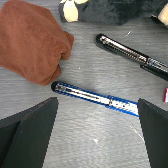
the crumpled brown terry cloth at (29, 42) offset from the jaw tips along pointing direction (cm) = 14.4
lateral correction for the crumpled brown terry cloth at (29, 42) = left
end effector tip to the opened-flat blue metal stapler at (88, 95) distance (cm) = 17.4
